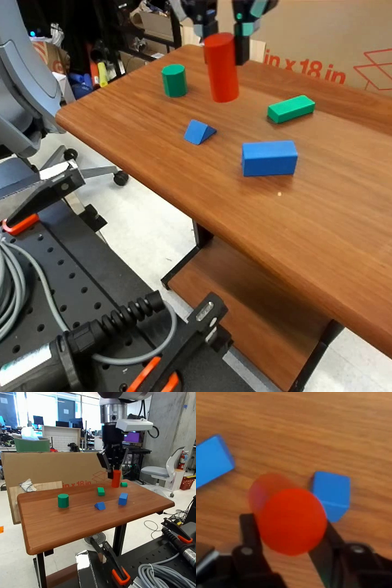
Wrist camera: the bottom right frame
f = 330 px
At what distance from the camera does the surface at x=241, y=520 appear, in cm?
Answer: About 15.9 centimetres from the camera.
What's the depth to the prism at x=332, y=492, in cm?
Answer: The camera is 27.3 centimetres from the prism at x=332, y=492.
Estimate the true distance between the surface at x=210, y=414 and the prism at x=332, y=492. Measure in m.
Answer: Close to 0.117 metres.
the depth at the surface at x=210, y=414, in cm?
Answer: I'd estimate 26.5 centimetres.
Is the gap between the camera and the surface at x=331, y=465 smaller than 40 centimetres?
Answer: yes
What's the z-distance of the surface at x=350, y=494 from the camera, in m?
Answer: Somewhere near 0.274 metres.
